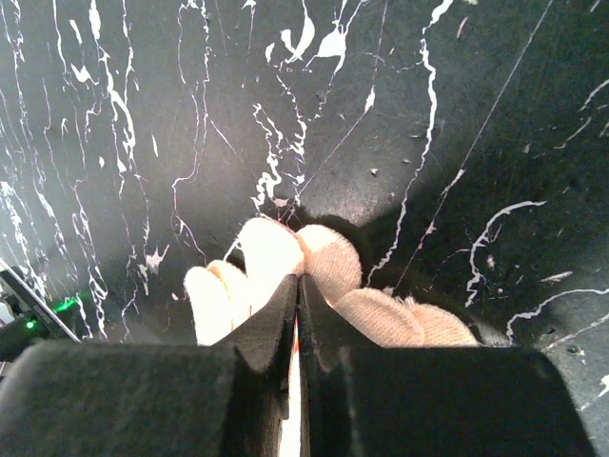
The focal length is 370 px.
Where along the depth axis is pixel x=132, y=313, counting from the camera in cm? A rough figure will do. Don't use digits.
Twenty-eight centimetres
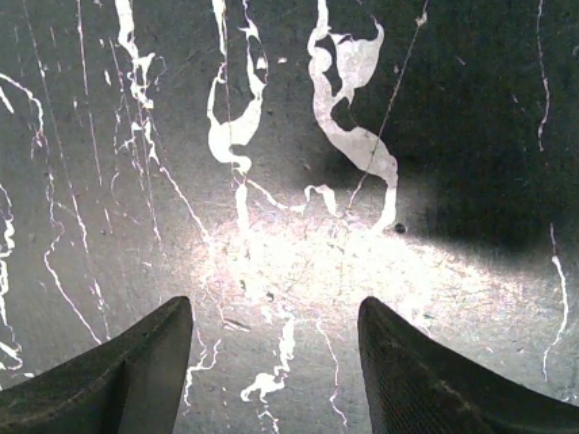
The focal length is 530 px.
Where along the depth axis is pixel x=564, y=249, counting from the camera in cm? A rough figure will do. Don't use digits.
Sixteen centimetres
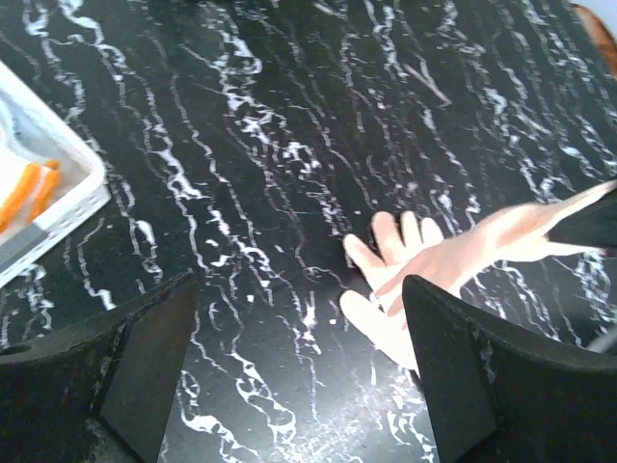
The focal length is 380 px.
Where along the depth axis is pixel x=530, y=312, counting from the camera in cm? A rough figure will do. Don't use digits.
Forty-seven centimetres
